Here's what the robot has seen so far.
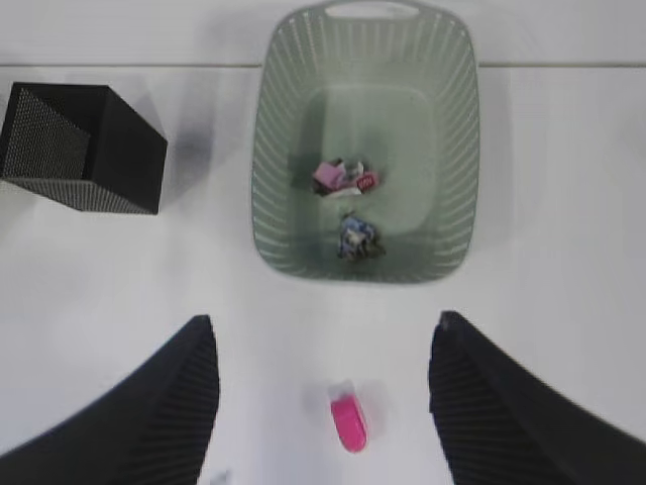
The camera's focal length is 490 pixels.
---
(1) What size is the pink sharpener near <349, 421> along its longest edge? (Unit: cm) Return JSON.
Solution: {"estimate_cm": 4.1}
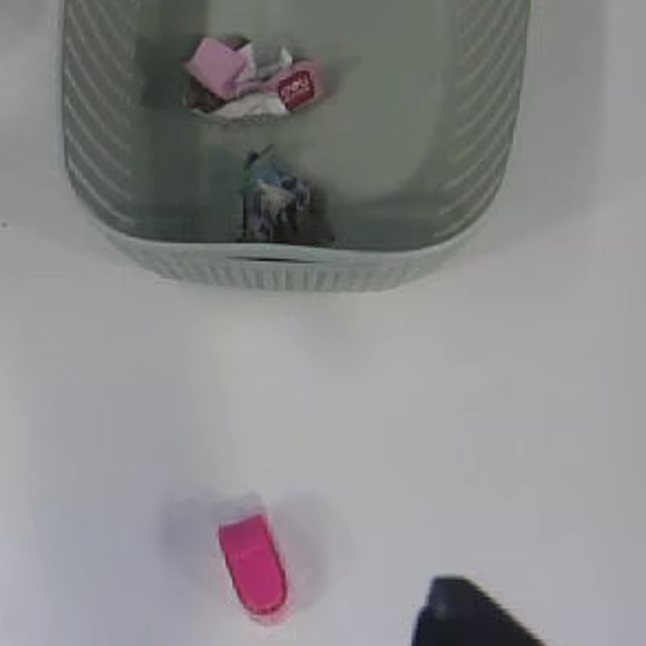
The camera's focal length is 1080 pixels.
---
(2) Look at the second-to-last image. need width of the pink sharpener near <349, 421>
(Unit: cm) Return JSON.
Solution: {"estimate_cm": 2.0}
